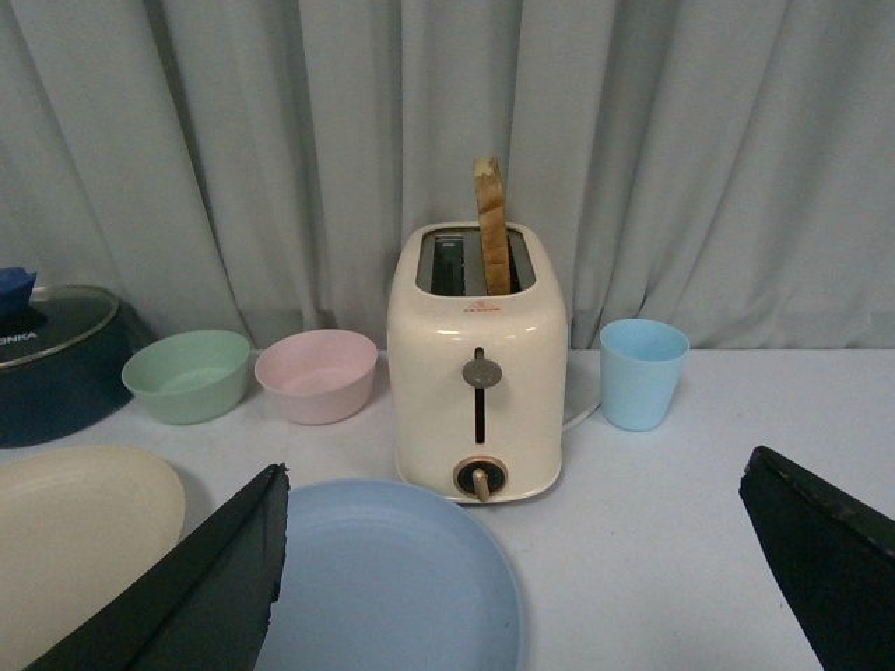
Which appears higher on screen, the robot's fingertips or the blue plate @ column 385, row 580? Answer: the robot's fingertips
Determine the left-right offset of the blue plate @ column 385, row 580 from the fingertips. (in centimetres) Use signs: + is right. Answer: -5.1
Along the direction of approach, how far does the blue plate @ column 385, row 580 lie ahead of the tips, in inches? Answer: 6.6
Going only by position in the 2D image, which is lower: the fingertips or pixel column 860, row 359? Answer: the fingertips
